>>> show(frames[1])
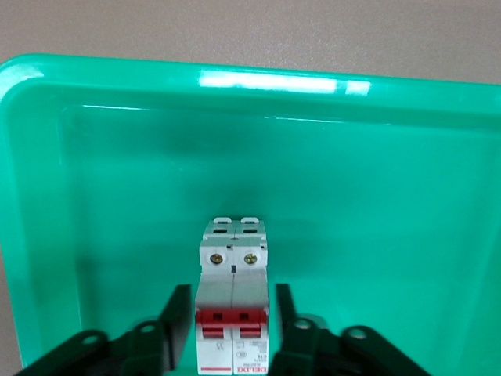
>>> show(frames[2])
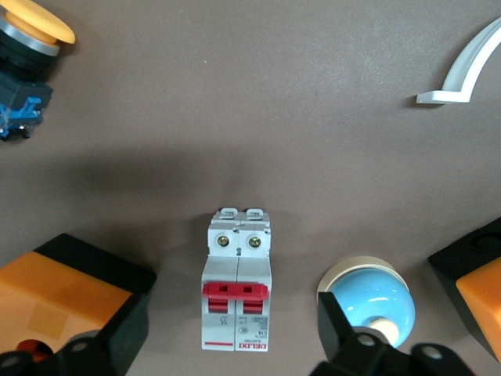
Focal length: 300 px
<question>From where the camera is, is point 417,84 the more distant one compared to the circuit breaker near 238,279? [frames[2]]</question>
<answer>yes</answer>
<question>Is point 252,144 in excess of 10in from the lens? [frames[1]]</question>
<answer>no</answer>
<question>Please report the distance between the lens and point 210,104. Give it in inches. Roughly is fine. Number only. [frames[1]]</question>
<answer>7</answer>
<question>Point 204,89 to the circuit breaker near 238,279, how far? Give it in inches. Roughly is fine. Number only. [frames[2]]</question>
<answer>5</answer>
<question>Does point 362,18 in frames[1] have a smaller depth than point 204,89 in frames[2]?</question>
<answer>yes</answer>
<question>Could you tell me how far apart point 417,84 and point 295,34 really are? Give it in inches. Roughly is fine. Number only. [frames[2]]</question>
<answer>3</answer>
